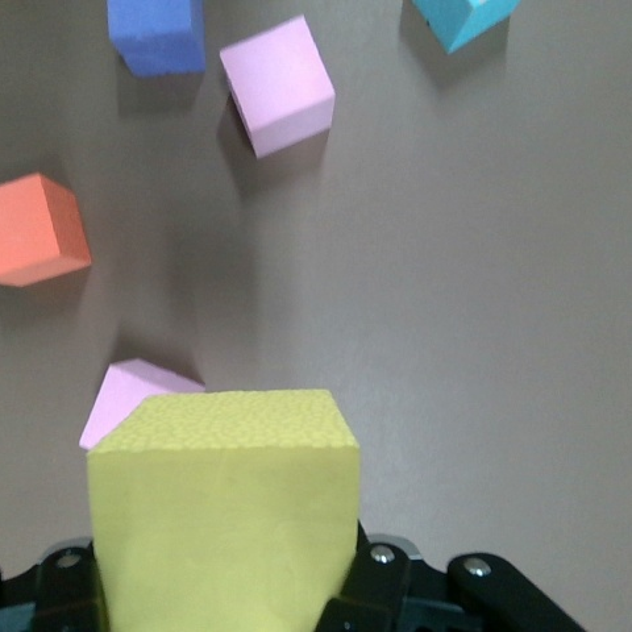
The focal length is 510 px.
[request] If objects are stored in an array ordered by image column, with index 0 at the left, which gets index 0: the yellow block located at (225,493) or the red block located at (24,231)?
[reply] The red block.
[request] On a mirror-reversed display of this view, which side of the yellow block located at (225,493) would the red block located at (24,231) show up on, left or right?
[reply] Right.
